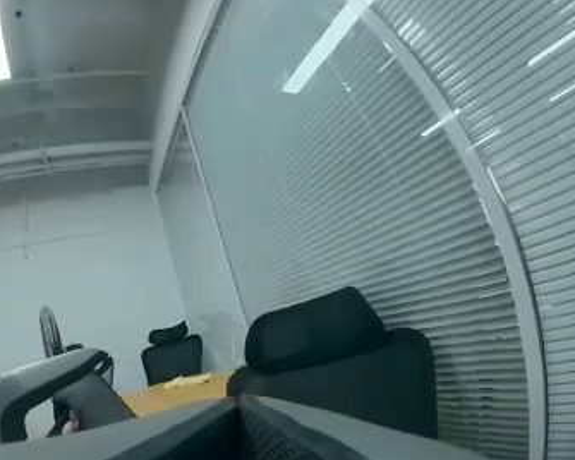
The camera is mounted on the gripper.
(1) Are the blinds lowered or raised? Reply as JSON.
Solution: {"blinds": "lowered"}
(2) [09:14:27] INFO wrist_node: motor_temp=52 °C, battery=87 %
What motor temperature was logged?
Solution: The logged motor temperature was 52 °C.
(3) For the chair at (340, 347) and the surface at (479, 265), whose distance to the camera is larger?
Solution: chair at (340, 347)
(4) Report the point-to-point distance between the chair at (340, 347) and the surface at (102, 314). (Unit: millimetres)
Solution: 2123
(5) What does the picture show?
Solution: A tilted view of an office room with black chairs around a wooden-topped table, beside a glass partition with horizontal blinds.
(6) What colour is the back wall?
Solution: White or pale grey
